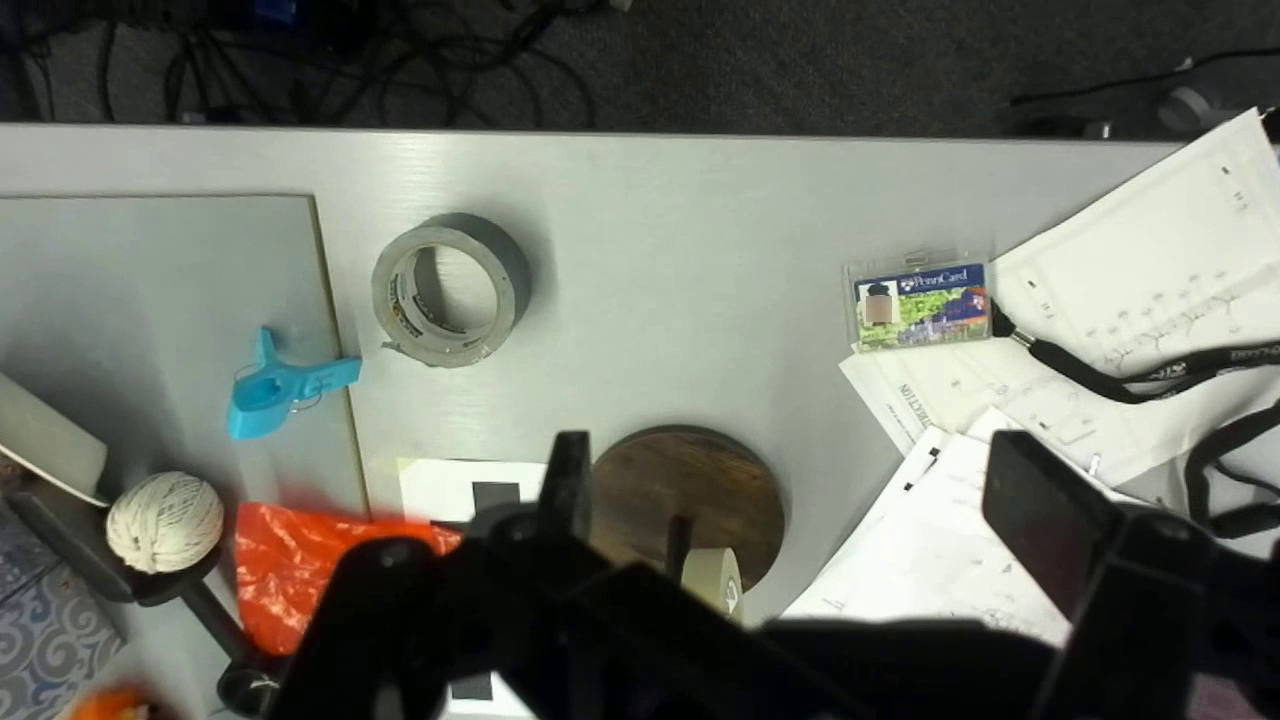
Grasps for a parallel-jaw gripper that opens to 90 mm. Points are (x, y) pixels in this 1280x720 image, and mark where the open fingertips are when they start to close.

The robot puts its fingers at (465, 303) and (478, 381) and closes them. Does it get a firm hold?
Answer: Yes

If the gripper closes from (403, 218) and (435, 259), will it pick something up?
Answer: Yes

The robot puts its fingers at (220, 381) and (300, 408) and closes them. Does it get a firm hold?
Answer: Yes

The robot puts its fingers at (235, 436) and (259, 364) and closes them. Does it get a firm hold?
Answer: Yes

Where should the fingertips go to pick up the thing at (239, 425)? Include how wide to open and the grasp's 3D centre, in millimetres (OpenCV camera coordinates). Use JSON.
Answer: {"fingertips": [[221, 392], [296, 422]], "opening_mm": 56, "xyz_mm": [-271, 32, 518]}

